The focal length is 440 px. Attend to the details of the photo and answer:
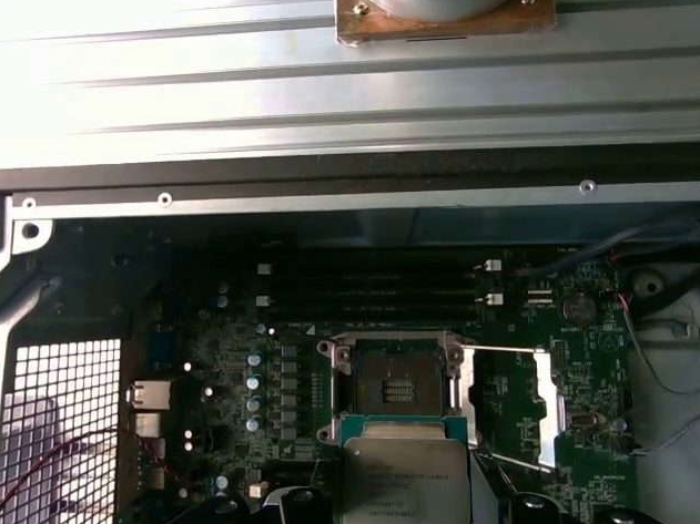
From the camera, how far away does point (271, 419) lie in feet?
0.925

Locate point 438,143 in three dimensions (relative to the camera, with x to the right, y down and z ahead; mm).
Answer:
(64, -85, 318)

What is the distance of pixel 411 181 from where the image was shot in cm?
14.2

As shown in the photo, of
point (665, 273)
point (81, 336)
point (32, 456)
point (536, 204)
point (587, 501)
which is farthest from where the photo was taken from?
point (665, 273)

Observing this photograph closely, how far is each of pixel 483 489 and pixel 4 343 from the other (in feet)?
0.585

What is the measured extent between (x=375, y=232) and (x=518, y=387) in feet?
0.435

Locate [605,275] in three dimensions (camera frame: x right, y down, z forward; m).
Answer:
(0.161, 0.008, 0.276)

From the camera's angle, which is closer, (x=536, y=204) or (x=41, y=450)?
(x=536, y=204)

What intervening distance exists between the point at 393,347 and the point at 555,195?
166 millimetres

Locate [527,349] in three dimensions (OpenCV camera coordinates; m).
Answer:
(0.111, 0.055, 0.274)

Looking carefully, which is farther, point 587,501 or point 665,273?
point 665,273

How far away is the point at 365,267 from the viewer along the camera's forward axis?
288mm

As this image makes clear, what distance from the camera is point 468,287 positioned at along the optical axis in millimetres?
278

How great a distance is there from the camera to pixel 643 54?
0.310m

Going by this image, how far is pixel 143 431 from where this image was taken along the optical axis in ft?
0.861

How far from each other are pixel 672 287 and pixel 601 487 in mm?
135

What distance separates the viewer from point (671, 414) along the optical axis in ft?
0.908

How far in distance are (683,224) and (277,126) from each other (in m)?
0.258

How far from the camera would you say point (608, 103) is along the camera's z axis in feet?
1.014

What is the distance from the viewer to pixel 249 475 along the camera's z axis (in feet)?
0.905

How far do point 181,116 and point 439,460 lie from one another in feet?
0.998

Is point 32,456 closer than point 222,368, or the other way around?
point 32,456

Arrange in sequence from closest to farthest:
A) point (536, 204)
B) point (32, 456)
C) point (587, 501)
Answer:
point (536, 204)
point (32, 456)
point (587, 501)
